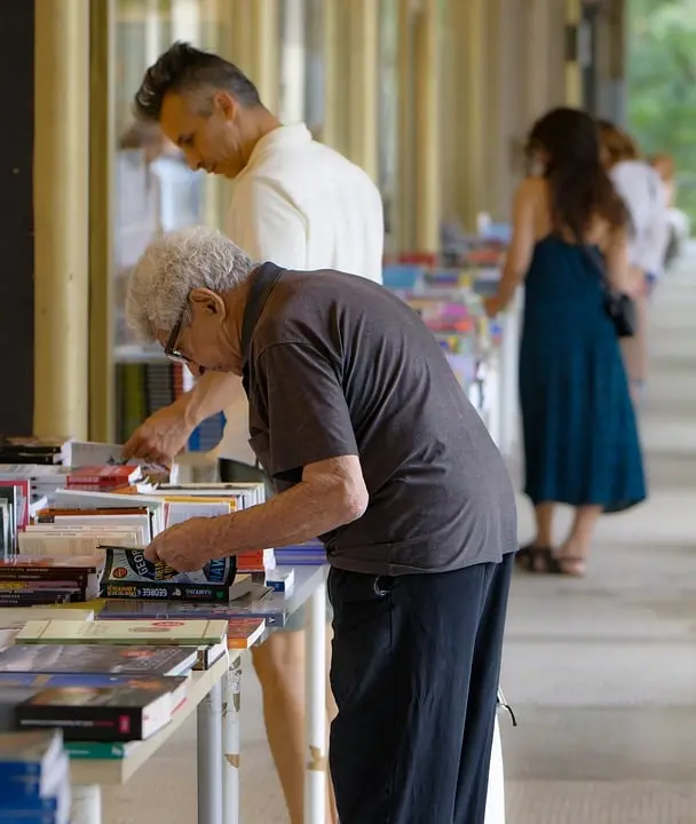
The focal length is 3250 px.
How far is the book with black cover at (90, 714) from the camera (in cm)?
368.6
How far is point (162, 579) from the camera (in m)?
5.129
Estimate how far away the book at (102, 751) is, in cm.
365.8
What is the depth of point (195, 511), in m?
5.695
